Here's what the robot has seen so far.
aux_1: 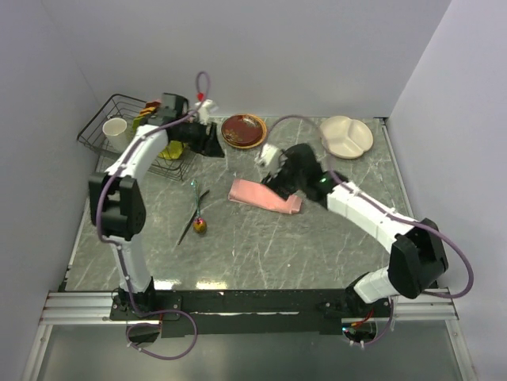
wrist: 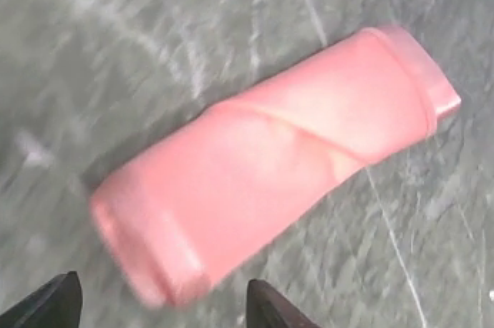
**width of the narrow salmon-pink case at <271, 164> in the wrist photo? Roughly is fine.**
~3 inches

